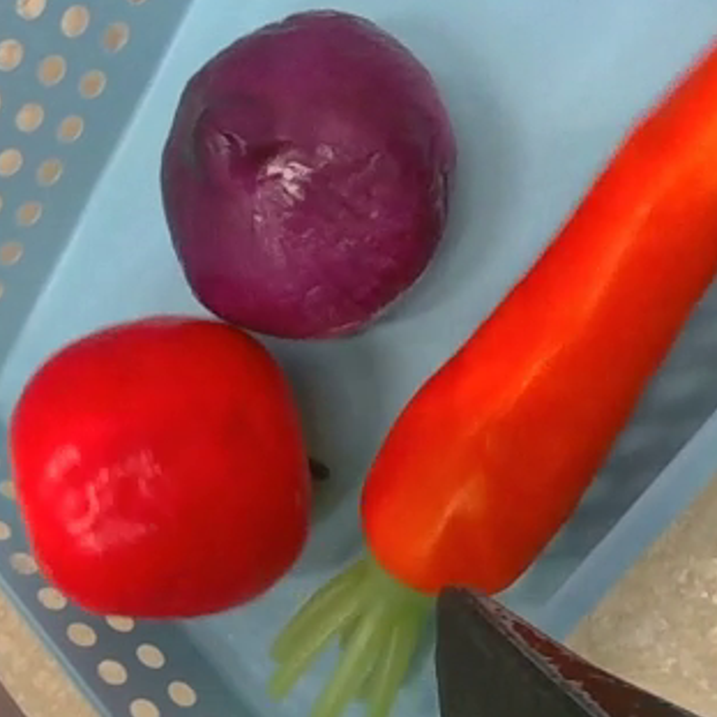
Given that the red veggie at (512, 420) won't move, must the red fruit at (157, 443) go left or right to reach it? Right.
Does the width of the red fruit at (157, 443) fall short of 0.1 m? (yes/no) Yes.
